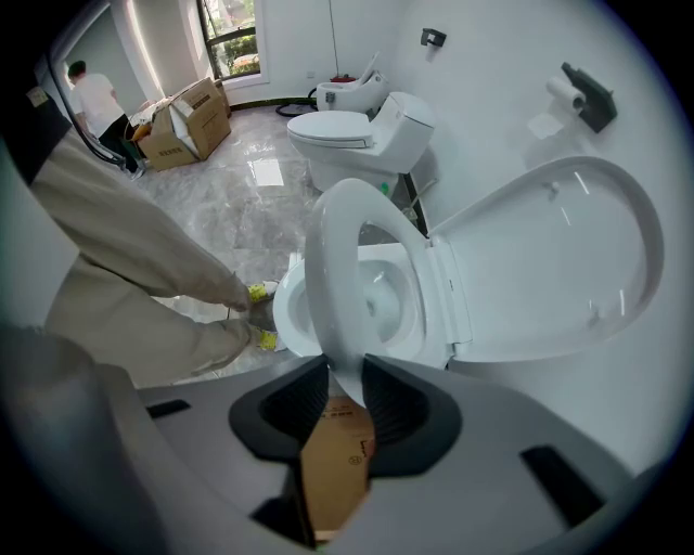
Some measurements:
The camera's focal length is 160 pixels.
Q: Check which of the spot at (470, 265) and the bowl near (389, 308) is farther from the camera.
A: the bowl near (389, 308)
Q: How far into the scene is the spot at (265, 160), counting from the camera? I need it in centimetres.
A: ~113cm
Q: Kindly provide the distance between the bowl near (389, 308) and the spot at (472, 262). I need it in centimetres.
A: ~32cm
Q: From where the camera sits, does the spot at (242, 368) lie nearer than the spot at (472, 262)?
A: no
